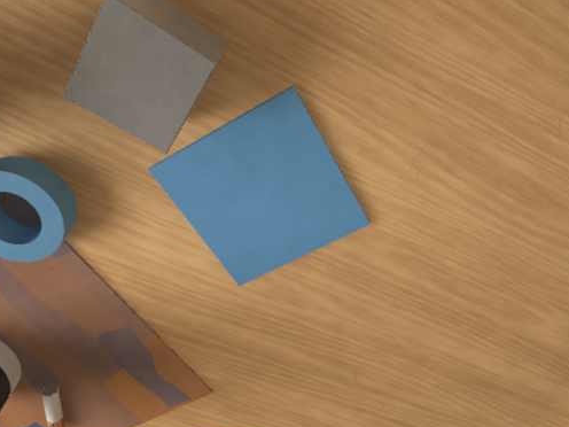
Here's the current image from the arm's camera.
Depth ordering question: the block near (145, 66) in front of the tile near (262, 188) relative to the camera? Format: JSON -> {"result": true}
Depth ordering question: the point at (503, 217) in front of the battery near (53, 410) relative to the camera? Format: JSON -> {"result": true}
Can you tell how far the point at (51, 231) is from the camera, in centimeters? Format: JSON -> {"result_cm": 26.7}
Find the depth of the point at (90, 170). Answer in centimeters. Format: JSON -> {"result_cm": 27.2}
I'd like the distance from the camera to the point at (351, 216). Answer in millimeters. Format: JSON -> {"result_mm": 279}
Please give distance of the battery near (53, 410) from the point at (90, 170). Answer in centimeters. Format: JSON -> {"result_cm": 18.9}
